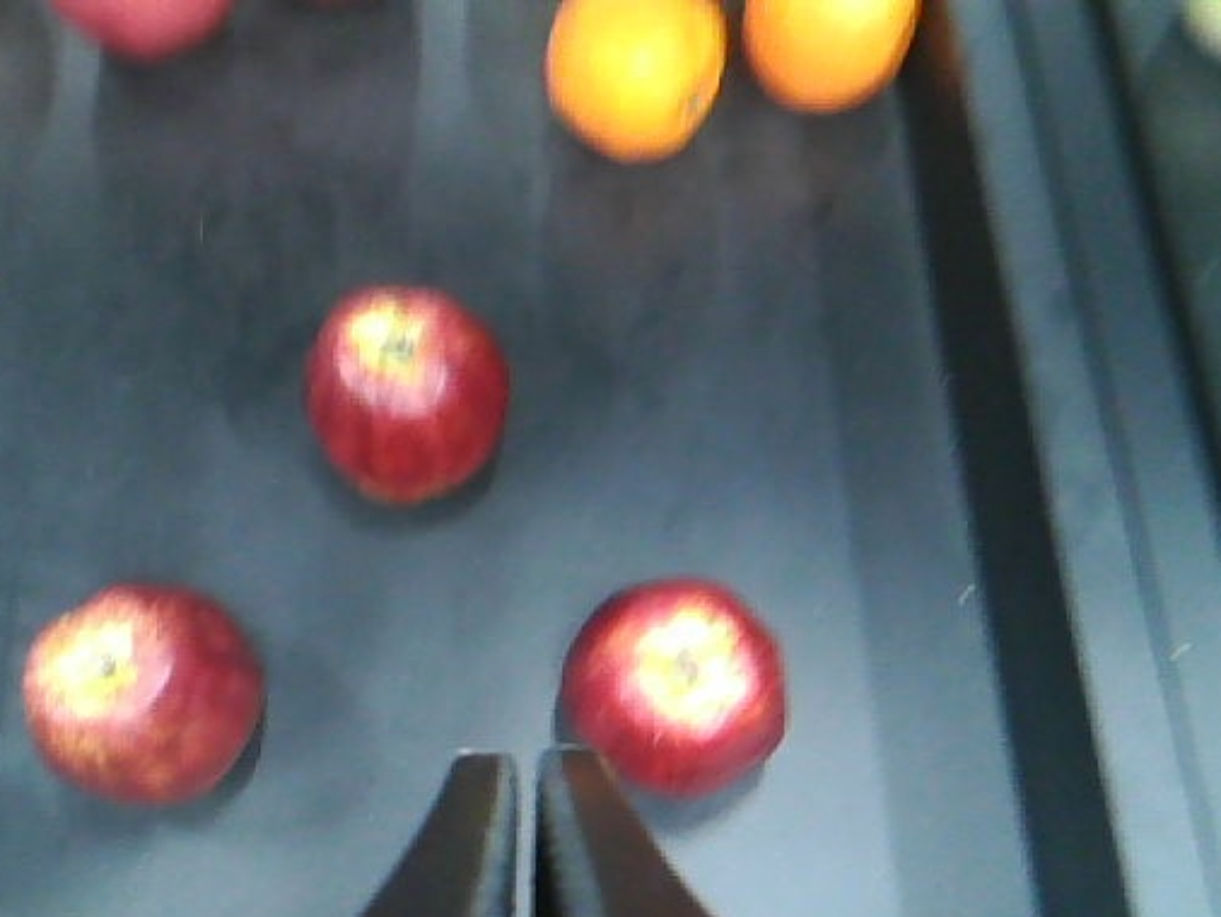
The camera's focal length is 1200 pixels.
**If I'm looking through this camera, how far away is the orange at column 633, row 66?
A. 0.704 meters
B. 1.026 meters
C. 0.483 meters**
C

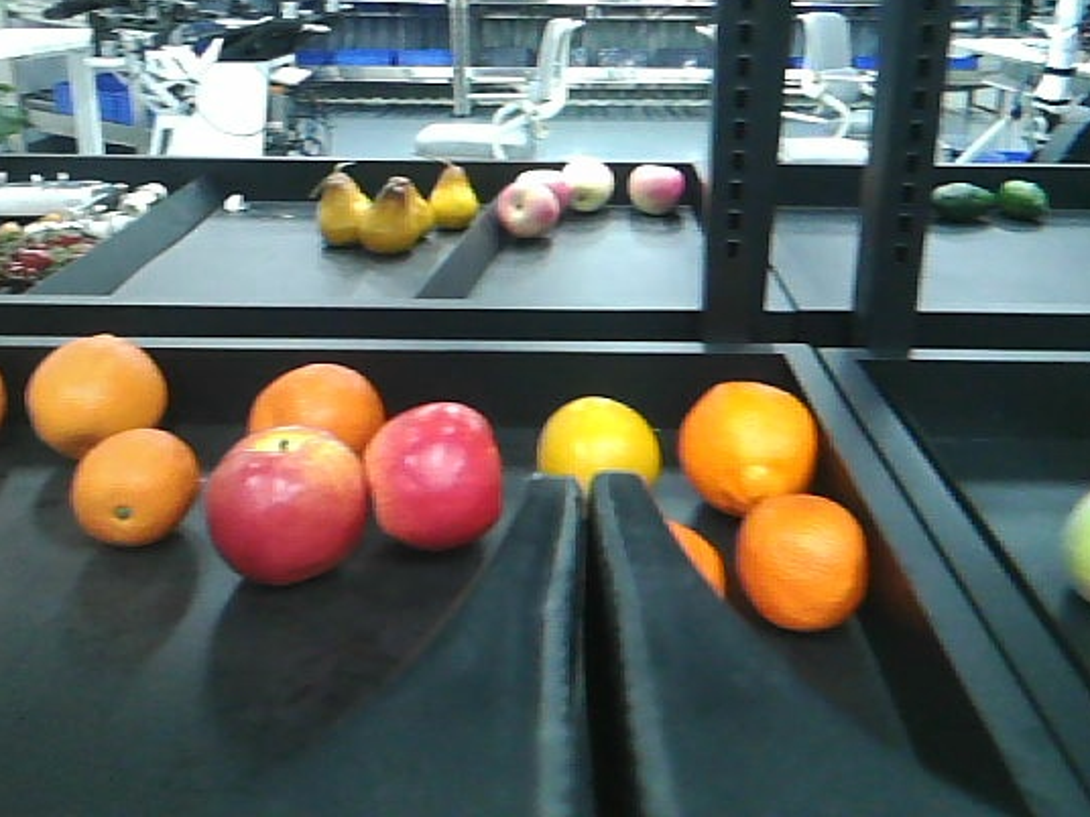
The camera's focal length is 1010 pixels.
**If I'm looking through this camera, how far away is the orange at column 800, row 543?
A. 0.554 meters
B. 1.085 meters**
A

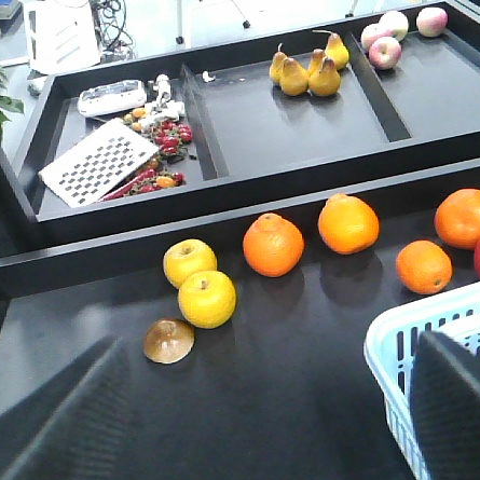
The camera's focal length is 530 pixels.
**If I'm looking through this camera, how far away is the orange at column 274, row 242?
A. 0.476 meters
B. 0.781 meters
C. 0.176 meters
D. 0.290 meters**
B

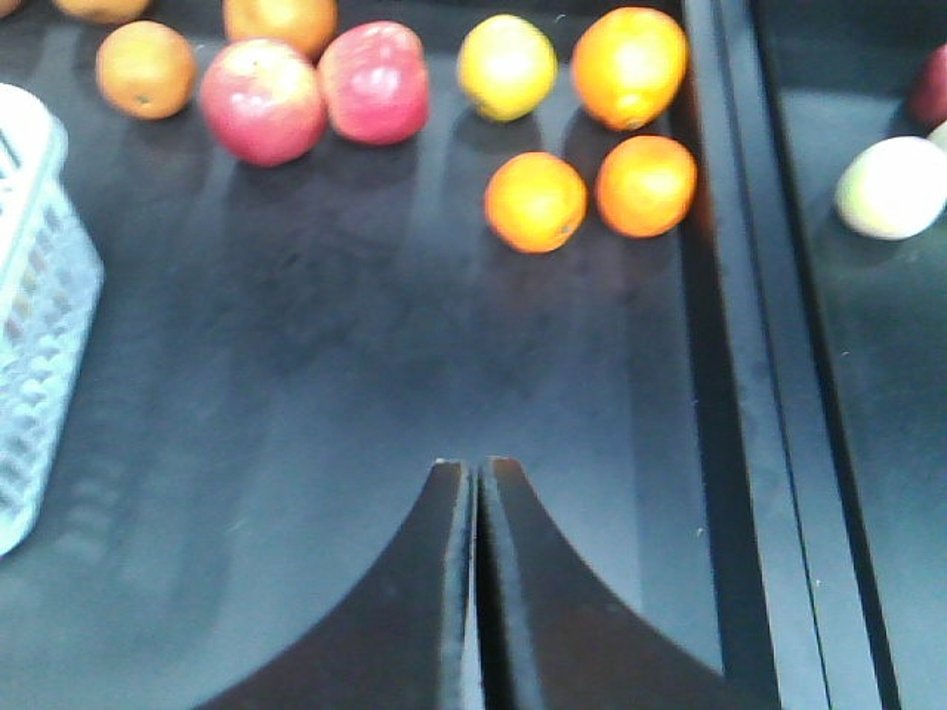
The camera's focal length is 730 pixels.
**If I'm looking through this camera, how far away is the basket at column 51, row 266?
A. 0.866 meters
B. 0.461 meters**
B

